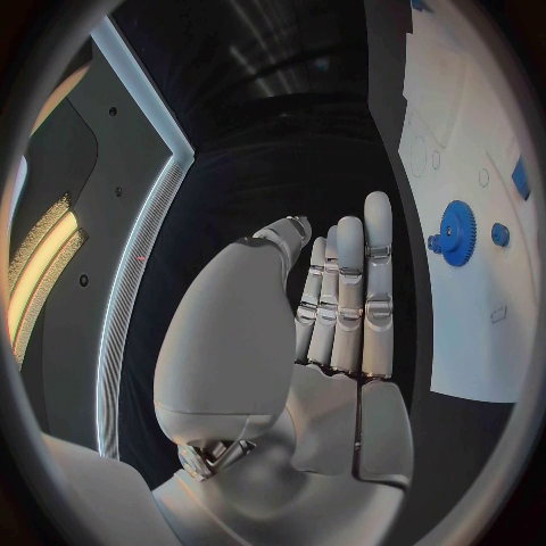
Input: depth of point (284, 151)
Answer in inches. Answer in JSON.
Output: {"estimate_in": 34.7}
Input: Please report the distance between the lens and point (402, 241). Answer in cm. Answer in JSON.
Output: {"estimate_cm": 51.2}
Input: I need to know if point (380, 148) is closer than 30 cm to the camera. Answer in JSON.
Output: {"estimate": false}
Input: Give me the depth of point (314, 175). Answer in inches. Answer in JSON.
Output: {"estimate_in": 29.5}
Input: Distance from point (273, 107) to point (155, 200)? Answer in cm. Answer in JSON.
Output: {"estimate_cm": 125.7}
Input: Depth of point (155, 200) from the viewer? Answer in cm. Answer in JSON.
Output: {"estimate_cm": 111.0}
